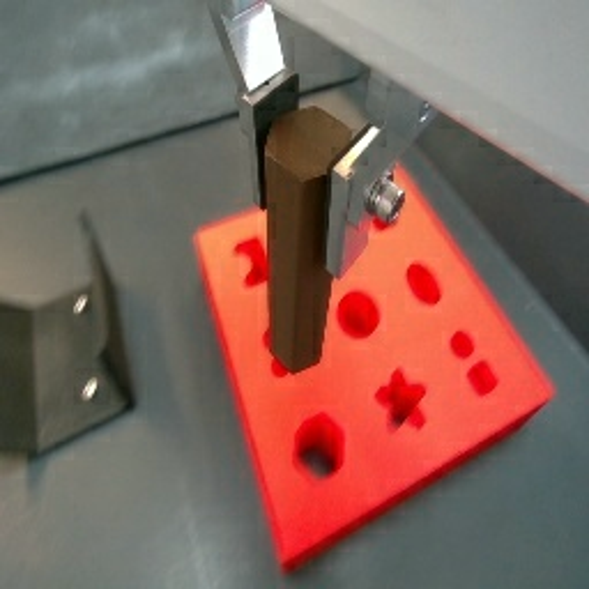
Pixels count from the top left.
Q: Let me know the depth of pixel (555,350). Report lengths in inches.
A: Pixel (555,350) lies at roughly 14.0in from the camera.
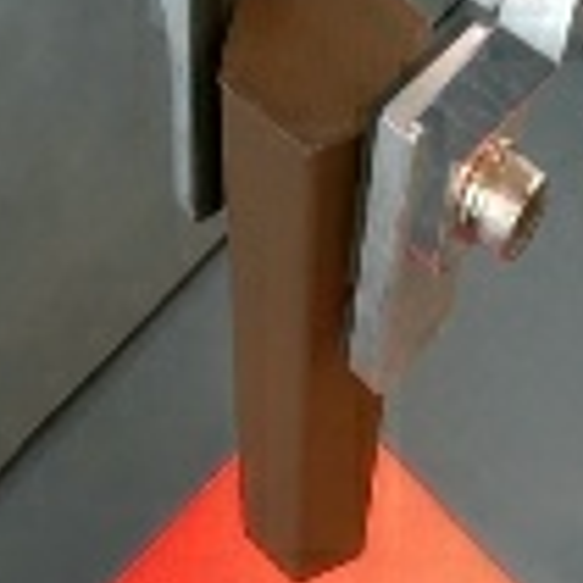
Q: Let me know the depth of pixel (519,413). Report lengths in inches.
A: Pixel (519,413) lies at roughly 18.6in from the camera.
